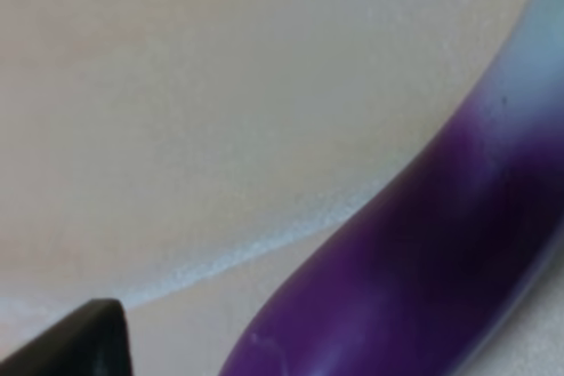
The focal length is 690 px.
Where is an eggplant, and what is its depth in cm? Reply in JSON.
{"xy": [457, 226], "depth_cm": 16.2}
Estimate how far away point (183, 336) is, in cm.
23.6
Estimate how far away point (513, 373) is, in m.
0.21
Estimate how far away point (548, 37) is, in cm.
16.5
